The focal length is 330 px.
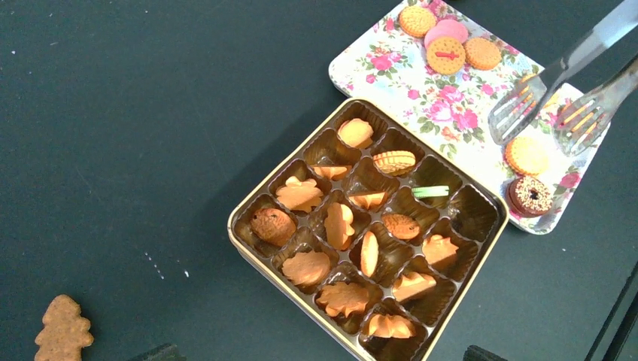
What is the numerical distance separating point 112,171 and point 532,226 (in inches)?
16.78

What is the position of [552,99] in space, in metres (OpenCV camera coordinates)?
(0.288, -0.104, 0.403)

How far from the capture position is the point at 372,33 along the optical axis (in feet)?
1.336

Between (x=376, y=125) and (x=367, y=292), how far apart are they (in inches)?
6.14

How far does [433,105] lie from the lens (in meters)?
0.382

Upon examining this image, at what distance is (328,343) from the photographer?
279 mm

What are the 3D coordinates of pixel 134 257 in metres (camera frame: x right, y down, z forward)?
(-0.167, 0.067, 0.289)

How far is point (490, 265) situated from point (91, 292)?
0.366 meters

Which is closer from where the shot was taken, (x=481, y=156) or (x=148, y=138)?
(x=148, y=138)

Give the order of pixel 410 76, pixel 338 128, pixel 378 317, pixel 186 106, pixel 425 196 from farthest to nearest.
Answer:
pixel 410 76, pixel 186 106, pixel 338 128, pixel 425 196, pixel 378 317

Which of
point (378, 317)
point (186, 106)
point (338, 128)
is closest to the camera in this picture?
point (378, 317)

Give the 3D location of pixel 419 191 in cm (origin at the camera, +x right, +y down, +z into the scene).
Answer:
(8.8, 0.8, 29.4)

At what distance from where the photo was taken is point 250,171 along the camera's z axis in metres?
0.331

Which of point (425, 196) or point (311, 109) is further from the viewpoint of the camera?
point (311, 109)

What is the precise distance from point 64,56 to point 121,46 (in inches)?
2.35

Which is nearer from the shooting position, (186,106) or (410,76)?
(186,106)

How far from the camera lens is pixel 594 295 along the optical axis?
1.046ft

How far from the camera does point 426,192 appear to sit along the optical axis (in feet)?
0.959

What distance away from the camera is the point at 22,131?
32.3cm

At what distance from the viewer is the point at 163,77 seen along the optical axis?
1.190 feet

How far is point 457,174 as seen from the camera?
0.295 metres

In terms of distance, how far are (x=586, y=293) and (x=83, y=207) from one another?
1.608 feet

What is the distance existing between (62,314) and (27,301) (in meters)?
0.041
